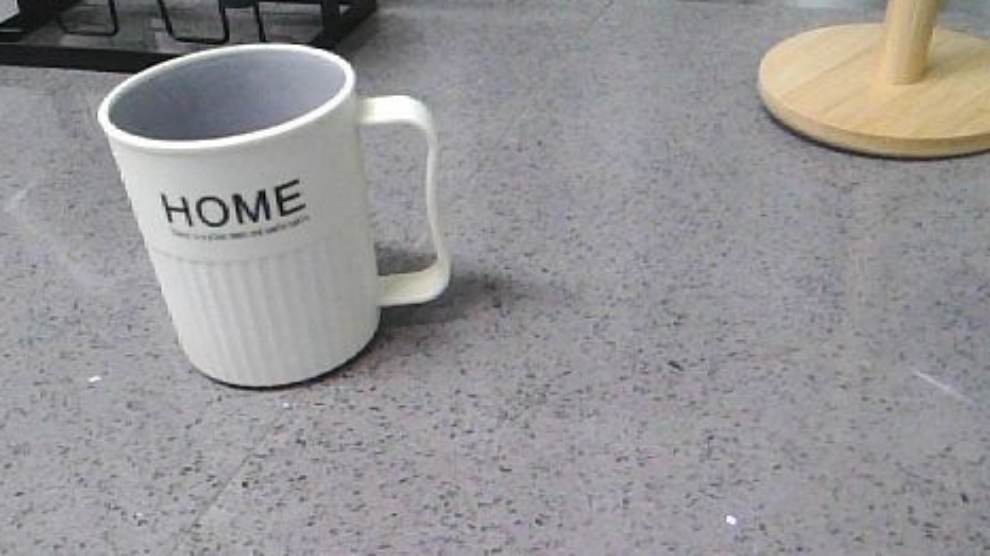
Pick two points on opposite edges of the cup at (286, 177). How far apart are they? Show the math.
True span ≈ 11.2 cm
Endpoints: (239, 47), (352, 358)
Span in the image = √((352 - 239)² + (358 - 47)²) = 331 px
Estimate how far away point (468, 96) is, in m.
0.55
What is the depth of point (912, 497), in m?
0.30
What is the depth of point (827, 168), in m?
0.45
